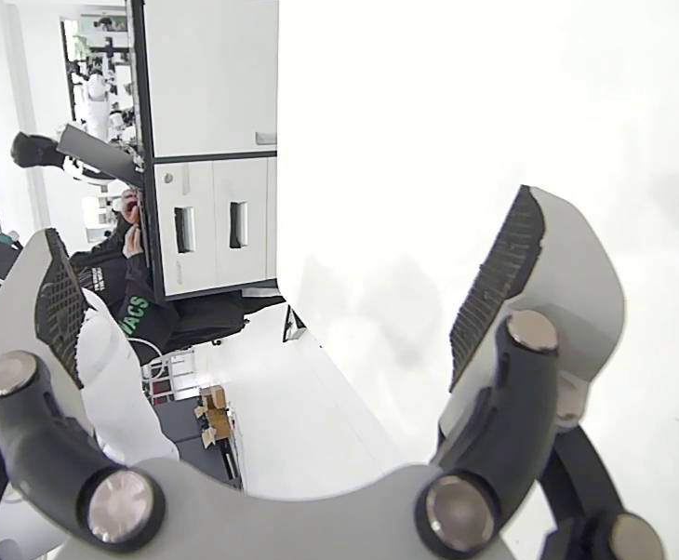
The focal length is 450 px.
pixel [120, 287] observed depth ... 47.6 inches
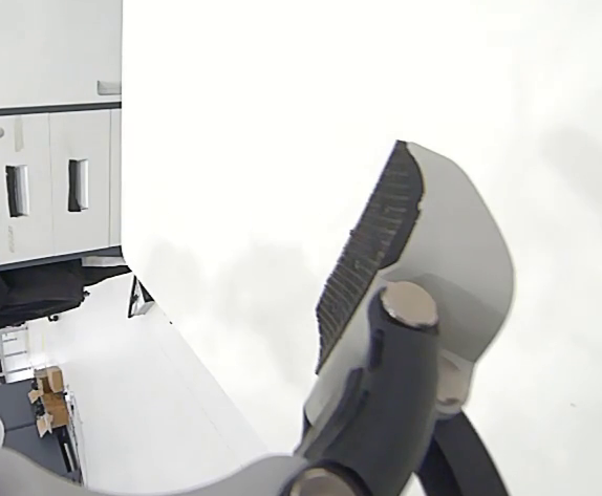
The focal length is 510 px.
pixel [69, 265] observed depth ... 47.1 inches
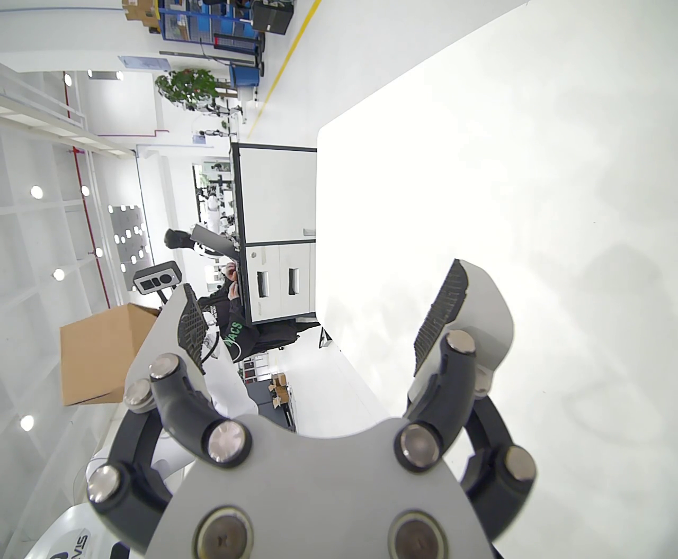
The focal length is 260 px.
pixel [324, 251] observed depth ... 29.1 inches
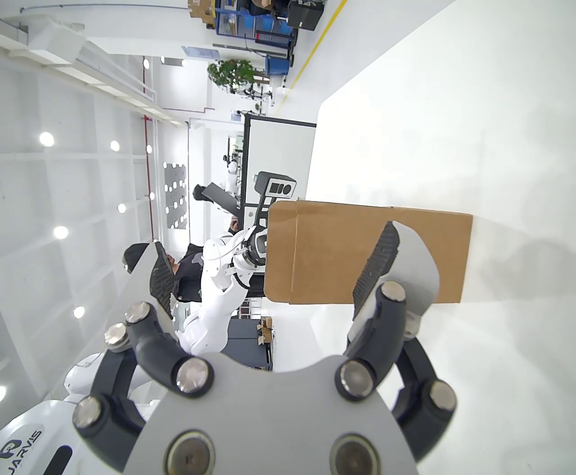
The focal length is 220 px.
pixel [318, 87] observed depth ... 107.7 inches
